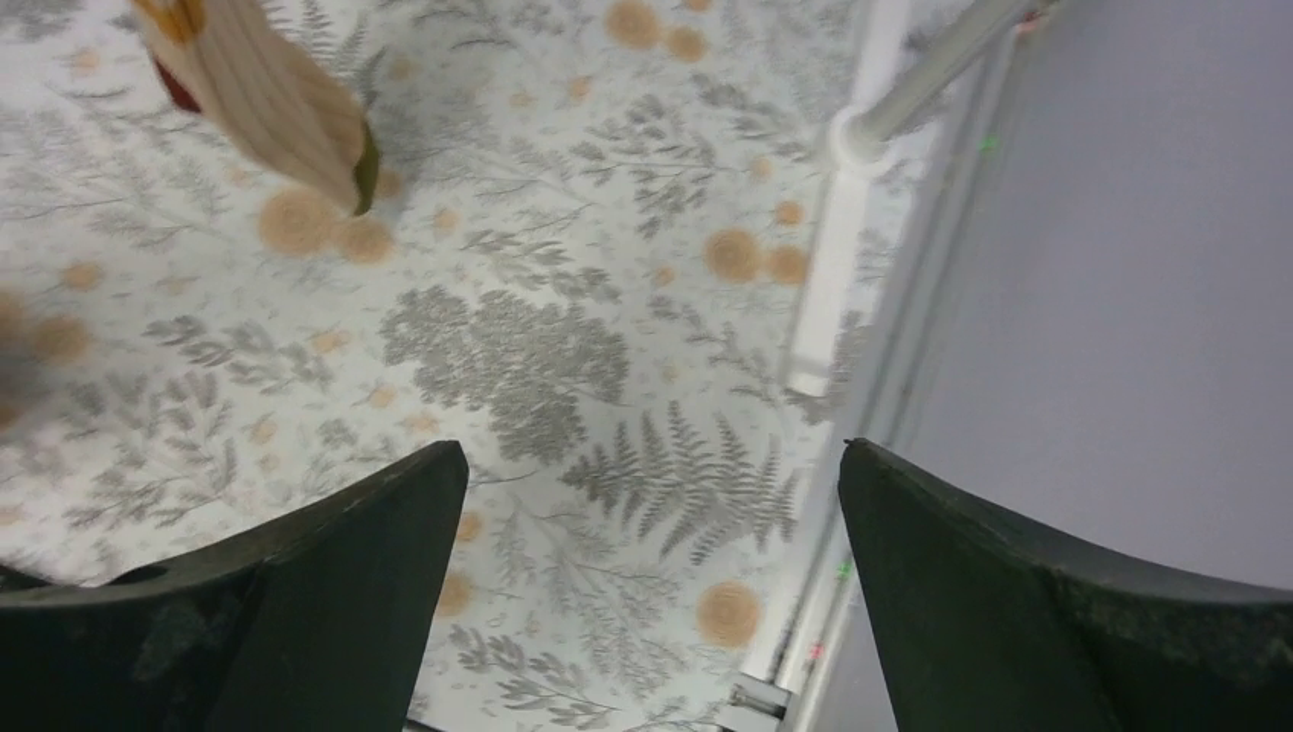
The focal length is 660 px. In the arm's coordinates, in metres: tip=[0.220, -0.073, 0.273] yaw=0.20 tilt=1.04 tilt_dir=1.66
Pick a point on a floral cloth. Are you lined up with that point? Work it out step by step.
Floral cloth: pixel (253, 339)
Where the gripper would land, going straight down: (572, 471)
Offset right in the image: about -0.191 m
Offset up in the image: about 0.076 m
Image right, in the arm's axes = (cos(yaw), sin(yaw)) = (cos(0.20), sin(0.20)) = (0.980, 0.199)
Image up, in the arm's axes = (-sin(yaw), cos(yaw)) = (-0.199, 0.980)
Move = offset right * image right + offset up * image up = -0.191 * (0.980, 0.199) + 0.076 * (-0.199, 0.980) = (-0.202, 0.036) m
New position = tip + move = (0.220, -0.073) + (-0.202, 0.036) = (0.018, -0.037) m
Distance to move = sqrt((-0.202)^2 + 0.036^2) = 0.205 m
Lined up (within 0.02 m)? 0.205 >= 0.02, so no
